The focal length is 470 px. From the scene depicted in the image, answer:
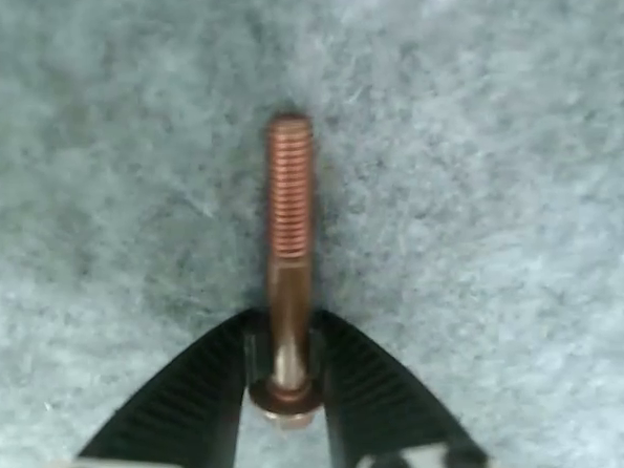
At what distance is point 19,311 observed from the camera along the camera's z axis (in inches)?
4.31

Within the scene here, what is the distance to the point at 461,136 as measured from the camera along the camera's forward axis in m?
0.099

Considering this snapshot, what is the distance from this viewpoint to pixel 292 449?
5.73 inches

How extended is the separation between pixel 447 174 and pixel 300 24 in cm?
4.4

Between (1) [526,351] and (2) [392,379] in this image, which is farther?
(1) [526,351]

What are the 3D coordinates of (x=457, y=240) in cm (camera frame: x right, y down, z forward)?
(3.4, 0.2, 11.3)

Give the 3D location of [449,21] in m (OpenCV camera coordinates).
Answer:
(0.025, -0.039, 0.087)

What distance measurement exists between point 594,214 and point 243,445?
0.375 feet

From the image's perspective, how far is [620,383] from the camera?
5.77 inches

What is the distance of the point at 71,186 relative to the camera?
0.095 meters

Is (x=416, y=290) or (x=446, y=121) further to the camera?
(x=416, y=290)

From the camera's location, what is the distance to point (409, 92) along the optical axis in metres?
0.093

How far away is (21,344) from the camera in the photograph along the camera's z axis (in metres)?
0.115

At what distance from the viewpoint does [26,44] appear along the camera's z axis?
82mm

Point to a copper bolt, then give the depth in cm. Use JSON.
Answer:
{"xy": [287, 196], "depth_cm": 9.3}

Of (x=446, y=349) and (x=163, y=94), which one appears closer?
(x=163, y=94)

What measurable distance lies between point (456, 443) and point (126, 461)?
0.178 feet

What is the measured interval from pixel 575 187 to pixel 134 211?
0.097 meters
